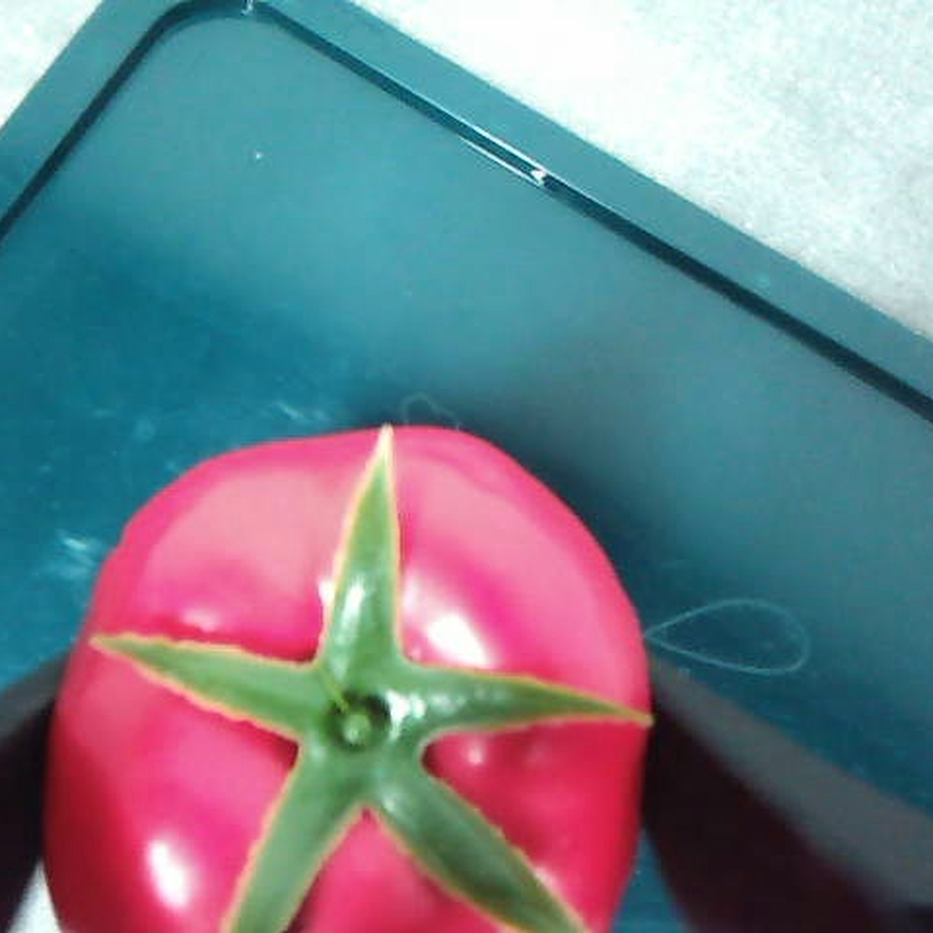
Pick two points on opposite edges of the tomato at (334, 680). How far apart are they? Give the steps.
Real size ≈ 6.7 cm
Endpoints: (65, 680), (646, 680)
Size in pixels = 646 - 65 = 581 px
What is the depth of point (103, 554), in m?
0.159
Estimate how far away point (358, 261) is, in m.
0.168
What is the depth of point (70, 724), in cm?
9.9
